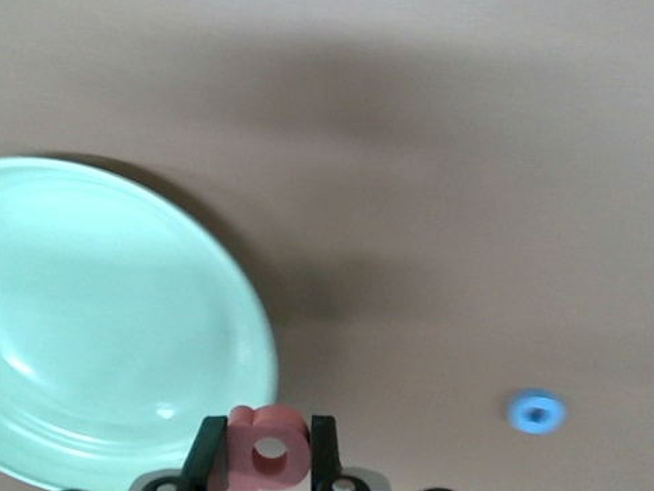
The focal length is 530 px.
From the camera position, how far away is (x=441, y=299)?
26.1cm

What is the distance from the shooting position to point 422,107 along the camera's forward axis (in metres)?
0.223

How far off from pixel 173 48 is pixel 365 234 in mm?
117

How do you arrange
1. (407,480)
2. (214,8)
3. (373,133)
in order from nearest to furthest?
(214,8)
(373,133)
(407,480)

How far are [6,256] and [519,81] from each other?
0.250 m

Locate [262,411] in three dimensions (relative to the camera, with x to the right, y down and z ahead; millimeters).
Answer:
(-19, 48, 150)

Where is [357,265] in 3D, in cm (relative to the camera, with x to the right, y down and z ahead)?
(1.4, 1.0, 25.4)

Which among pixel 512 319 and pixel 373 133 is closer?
pixel 373 133

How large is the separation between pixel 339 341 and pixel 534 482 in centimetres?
15.1

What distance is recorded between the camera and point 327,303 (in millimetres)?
262

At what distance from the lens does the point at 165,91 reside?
220mm

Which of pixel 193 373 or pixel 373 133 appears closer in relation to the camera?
pixel 373 133

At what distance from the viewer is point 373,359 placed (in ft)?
0.905

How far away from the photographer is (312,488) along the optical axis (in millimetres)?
123

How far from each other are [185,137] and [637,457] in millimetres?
299

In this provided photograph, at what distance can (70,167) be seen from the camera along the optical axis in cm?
20.7

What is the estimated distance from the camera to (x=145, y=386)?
279 millimetres
